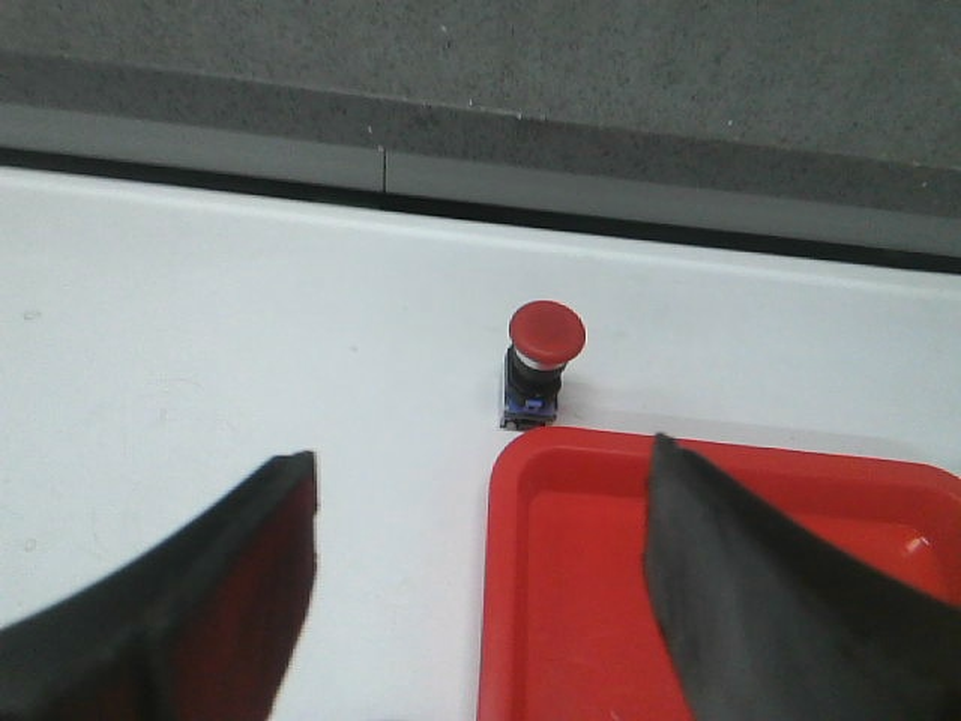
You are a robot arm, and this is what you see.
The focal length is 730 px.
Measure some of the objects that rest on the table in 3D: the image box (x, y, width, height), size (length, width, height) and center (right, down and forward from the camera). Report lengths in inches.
small bottle with red cap: [502, 300, 84, 131]; [1.5, 1.4, 2.9]; [1.2, 0.3, 15.6] in

